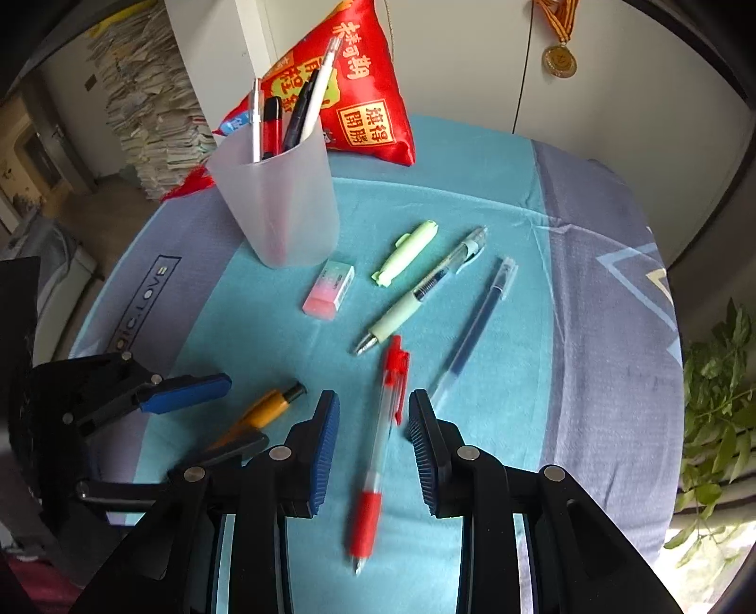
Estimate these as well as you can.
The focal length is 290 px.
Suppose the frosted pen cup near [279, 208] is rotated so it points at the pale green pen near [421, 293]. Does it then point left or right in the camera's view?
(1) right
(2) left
(1)
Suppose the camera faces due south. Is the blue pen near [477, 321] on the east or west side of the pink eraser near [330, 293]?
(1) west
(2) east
(1)
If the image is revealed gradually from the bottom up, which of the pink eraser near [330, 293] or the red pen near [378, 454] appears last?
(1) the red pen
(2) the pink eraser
(2)
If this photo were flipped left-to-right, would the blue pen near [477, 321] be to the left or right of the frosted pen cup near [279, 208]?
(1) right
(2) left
(2)
